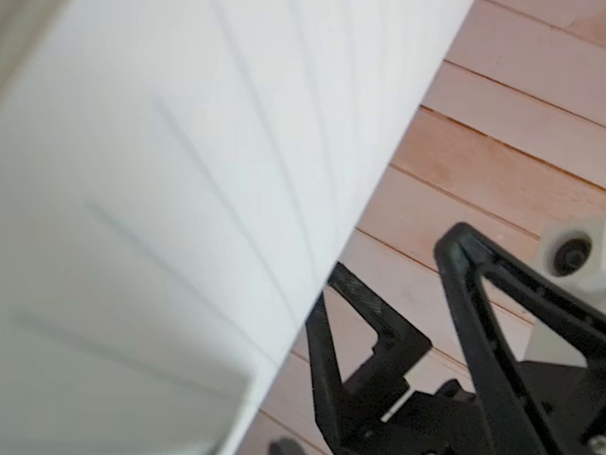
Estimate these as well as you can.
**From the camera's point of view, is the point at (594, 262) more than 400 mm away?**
no

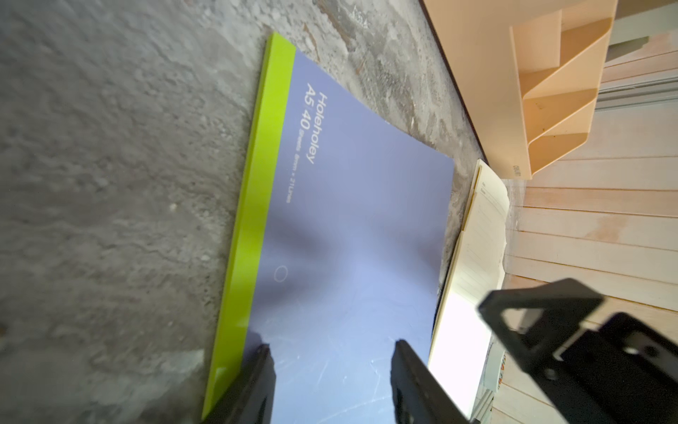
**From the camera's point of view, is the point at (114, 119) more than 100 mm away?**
no

